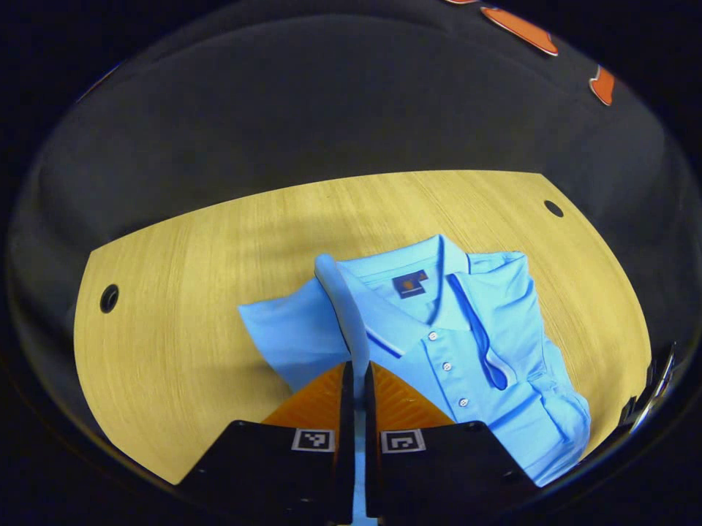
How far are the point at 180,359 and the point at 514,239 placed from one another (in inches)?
18.35

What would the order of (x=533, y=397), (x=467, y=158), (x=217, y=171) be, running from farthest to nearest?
(x=467, y=158)
(x=217, y=171)
(x=533, y=397)

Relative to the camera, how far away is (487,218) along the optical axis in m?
0.30

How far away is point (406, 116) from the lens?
23.8cm

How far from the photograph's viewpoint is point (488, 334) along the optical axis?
196 millimetres

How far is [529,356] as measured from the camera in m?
0.18

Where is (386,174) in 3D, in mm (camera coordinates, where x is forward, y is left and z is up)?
(352, -56, 164)

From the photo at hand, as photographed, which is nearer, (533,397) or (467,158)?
(533,397)

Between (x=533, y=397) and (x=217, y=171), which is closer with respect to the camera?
(x=533, y=397)

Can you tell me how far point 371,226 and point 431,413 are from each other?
0.25 m

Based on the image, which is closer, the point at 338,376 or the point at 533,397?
the point at 338,376

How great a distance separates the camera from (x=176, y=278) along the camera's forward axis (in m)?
0.24

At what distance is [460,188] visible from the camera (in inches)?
13.39

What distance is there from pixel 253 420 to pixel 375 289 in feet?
0.63

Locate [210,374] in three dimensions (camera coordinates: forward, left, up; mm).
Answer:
(180, 143, -126)

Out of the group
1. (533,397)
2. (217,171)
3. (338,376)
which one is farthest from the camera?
(217,171)

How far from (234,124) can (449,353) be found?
356 millimetres

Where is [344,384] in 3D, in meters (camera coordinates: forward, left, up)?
(0.111, 0.004, -0.075)

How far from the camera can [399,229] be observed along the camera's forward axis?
0.29 m

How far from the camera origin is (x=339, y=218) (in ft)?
0.98

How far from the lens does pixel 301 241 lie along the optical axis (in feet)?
0.91

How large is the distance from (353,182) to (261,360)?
299 millimetres

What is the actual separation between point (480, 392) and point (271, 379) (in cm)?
20.2
